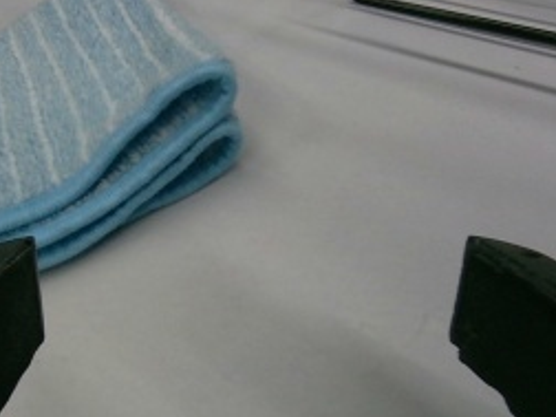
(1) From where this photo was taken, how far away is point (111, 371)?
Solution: The camera is 5 in from point (111, 371).
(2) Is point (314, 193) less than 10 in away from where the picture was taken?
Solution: Yes
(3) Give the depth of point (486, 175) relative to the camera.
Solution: Roughly 7 in from the viewpoint.
